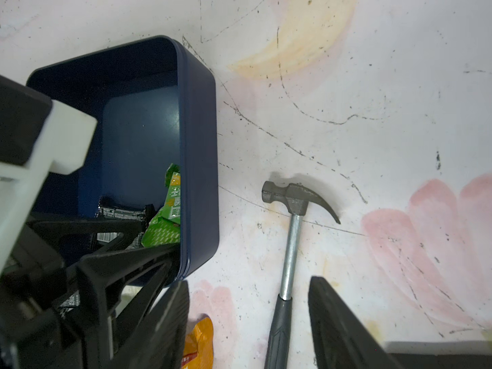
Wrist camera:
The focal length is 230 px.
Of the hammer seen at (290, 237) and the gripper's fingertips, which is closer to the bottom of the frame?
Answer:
the gripper's fingertips
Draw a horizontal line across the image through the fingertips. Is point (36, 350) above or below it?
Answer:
below
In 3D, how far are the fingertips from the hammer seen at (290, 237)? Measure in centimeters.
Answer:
roughly 10.2 centimetres
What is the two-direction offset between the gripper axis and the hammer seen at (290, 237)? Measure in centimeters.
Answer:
3.6 centimetres right, then 4.9 centimetres down
